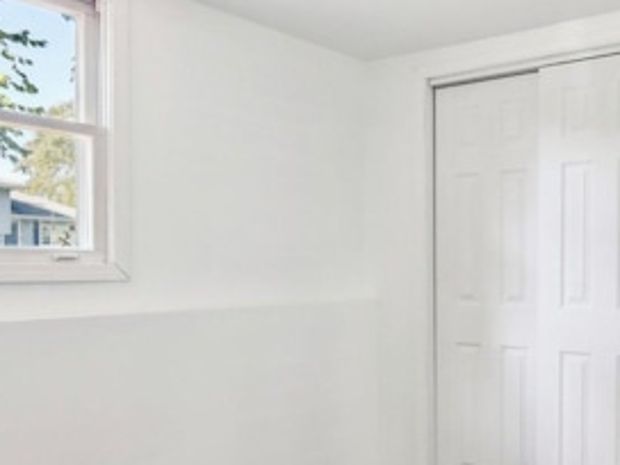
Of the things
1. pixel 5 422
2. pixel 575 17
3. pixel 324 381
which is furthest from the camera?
pixel 324 381

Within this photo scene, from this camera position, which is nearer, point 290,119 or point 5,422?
point 5,422

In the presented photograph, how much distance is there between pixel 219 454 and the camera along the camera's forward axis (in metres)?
3.00

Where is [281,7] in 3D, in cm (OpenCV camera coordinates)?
(-9, -92, 308)

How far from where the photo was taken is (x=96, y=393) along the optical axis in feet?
8.69

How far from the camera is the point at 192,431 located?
2915 mm

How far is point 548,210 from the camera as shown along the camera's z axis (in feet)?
9.92

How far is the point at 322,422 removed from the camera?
11.2ft

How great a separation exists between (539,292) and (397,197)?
0.93 m

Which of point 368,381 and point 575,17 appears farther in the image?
point 368,381

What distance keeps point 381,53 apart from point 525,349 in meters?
1.65

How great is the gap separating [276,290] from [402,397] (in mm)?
886

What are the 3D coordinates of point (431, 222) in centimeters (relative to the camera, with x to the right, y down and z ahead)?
(63, -5, 356)

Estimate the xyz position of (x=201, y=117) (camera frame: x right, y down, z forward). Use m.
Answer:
(-0.41, -0.46, 3.08)

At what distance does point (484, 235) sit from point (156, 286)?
1506mm

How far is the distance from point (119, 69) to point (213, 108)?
408 mm

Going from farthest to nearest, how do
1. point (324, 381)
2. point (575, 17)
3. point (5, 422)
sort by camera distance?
1. point (324, 381)
2. point (575, 17)
3. point (5, 422)

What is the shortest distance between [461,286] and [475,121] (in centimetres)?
81

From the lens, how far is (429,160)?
3.56 m

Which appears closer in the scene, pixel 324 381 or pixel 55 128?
pixel 55 128

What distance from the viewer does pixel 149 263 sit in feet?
9.53

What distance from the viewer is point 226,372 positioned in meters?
3.04

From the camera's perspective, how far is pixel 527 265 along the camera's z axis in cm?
321
